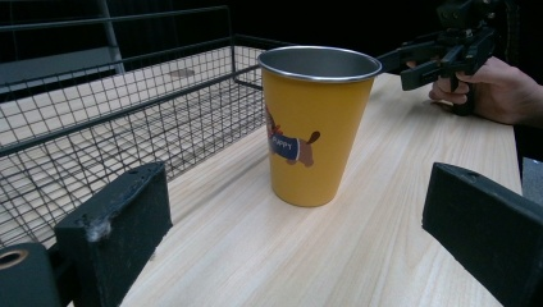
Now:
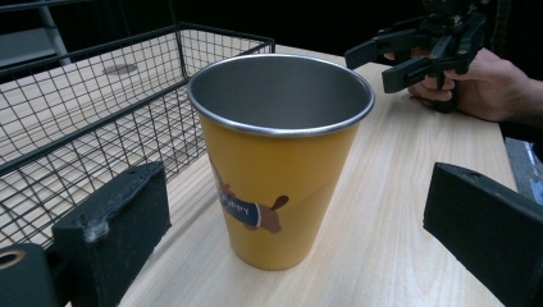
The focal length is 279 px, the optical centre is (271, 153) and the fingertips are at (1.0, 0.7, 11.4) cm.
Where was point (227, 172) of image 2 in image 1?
[279, 114]
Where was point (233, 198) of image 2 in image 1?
[281, 137]
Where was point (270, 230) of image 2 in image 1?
[305, 164]
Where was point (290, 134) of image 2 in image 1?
[323, 80]
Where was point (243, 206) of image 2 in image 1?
[288, 142]
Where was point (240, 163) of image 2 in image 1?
[289, 104]
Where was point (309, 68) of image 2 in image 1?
[338, 57]
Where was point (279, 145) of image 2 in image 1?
[316, 88]
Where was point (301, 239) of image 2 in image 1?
[327, 179]
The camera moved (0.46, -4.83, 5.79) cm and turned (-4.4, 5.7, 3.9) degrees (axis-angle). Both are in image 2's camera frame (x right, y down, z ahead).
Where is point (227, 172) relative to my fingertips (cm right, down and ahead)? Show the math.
Match in image 1: (279, 114)
Lens distortion: small
Without the rotation = (279, 114) rotated by (4.4, -5.7, -3.9) degrees = (248, 92)
Shift in y = 92 - 172 = -80 px
Pixels from centre = 92 - 153 = -61 px
Depth = (focal length × move down - pixels from centre × move ahead) / shift = (279 × (-4.83) - (-61) × 5.79) / (-80) = (-1347.57 - (-353.19)) / (-80) = -994.38 / (-80) = 12.4 cm
Right of the camera = (x - centre x) × depth / focal length = (227 - 271) × 12.4 / 279 = -2.0 cm
Down from the camera = (y - centre y) × depth / focal length = (172 - 153) × 12.4 / 279 = 0.8 cm
From the fingertips = (right, down, depth) - fingertips = (-2.0, 0.8, 12.4) - (1.0, 0.7, 11.4) = (-3.0, 0.1, 1.0) cm
Between the fingers? maybe
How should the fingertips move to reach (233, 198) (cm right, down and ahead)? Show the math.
Match in image 1: (281, 137)
Lens distortion: small
Without the rotation = (281, 137) rotated by (4.4, -5.7, -3.9) degrees = (251, 116)
Shift in y = 116 - 198 = -82 px
Pixels from centre = 116 - 153 = -37 px
Depth = (focal length × move down - pixels from centre × move ahead) / shift = (279 × (-4.83) - (-37) × 5.79) / (-82) = (-1347.57 - (-214.23)) / (-82) = -1133.34 / (-82) = 13.8 cm
Right of the camera = (x - centre x) × depth / focal length = (233 - 271) × 13.8 / 279 = -1.9 cm
Down from the camera = (y - centre y) × depth / focal length = (198 - 153) × 13.8 / 279 = 2.2 cm
From the fingertips = (right, down, depth) - fingertips = (-1.9, 2.2, 13.8) - (1.0, 0.7, 11.4) = (-2.9, 1.5, 2.4) cm
Between the fingers? no
